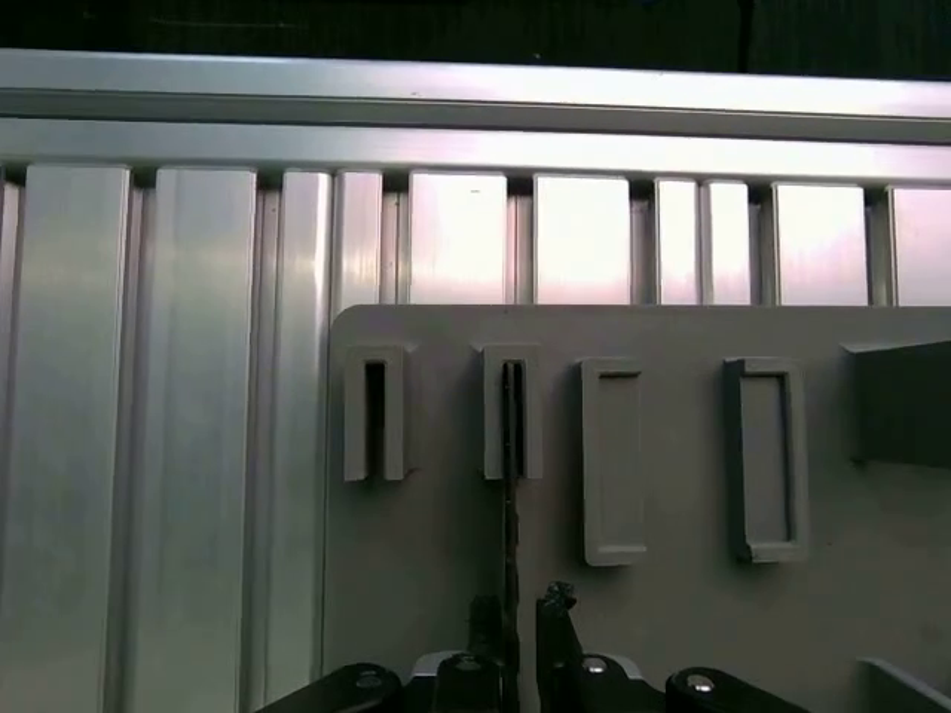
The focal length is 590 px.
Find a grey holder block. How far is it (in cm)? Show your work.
Location: (764, 415)
Opposite edges: (762, 358), (770, 561)
Span in the image = √((770 − 762)² + (561 − 358)²) = 203 px
Real span ≈ 5.8 cm
Depth = focal length × real span / span in the image = 590 × 5.8 / 203 = 16.9 cm
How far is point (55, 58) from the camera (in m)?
0.180
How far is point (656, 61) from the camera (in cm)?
101.9
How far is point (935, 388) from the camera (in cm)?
15.2
